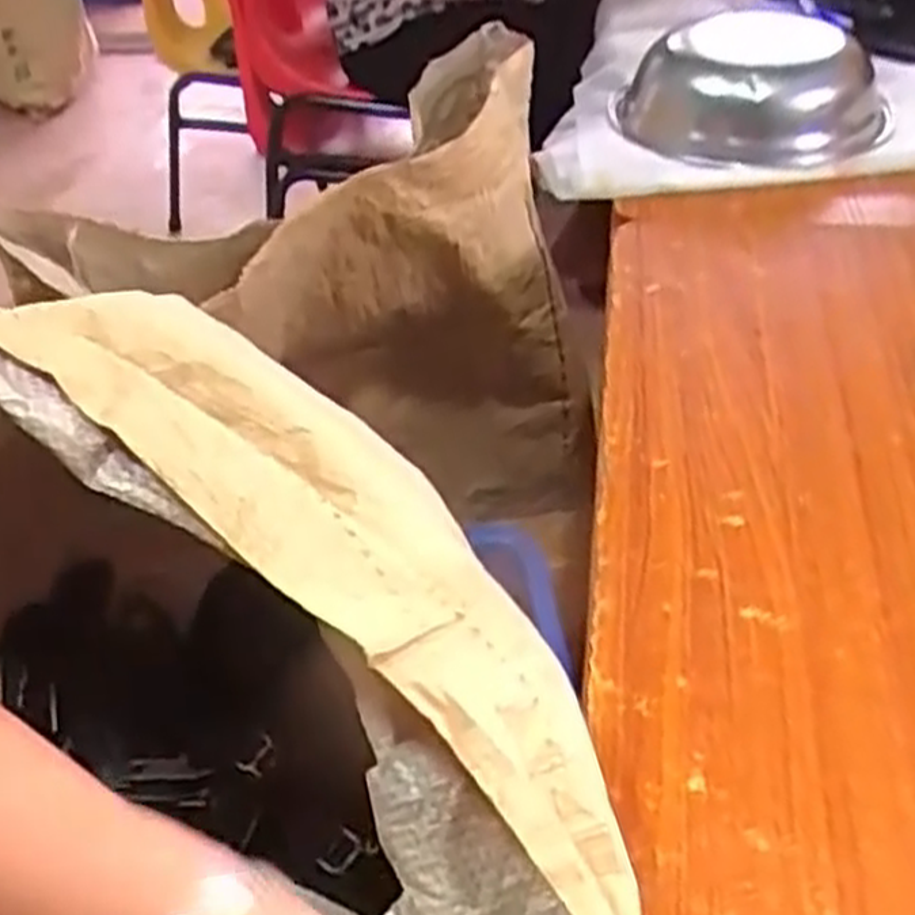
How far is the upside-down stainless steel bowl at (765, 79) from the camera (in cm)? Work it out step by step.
Endpoints: (609, 109), (889, 116)
True size ≈ 21.2 cm
Apparent size = sqrt((889 - 609)^2 + (116 - 109)^2) = 280 px
Focal length ≈ 1050 px
Depth = focal length * true size / apparent size = 1050 * 21.2 / 280 = 79.5 cm
